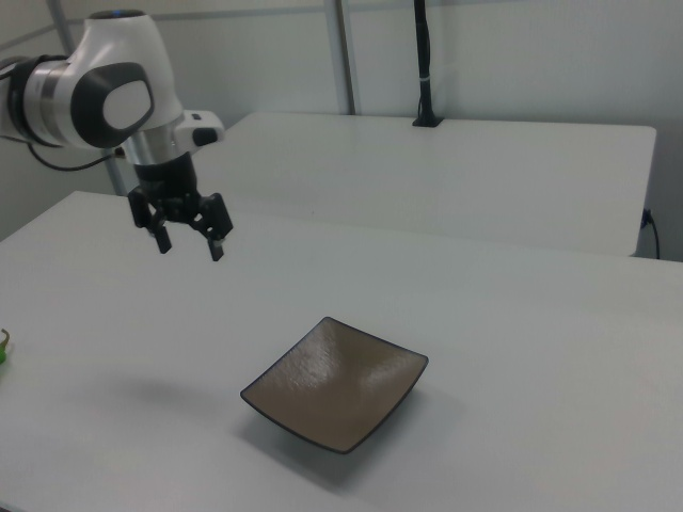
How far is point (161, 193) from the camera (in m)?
0.858
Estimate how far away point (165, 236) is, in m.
0.968
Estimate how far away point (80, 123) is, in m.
0.698
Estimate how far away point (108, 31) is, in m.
0.729
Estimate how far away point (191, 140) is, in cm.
83.8
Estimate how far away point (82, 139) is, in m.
0.713
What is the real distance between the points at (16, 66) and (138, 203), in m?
0.245
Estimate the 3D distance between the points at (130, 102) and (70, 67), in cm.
7.0
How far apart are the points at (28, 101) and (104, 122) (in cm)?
9.0
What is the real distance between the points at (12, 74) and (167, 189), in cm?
22.2
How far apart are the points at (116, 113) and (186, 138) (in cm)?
12.5
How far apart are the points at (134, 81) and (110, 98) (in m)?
0.040
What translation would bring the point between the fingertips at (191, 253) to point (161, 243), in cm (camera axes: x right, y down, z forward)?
-4.5, -1.4, 0.1
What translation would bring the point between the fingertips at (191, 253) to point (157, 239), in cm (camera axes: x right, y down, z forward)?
-4.9, -2.0, -0.6
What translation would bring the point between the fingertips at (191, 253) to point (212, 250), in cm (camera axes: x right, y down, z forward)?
3.9, -0.4, -3.8
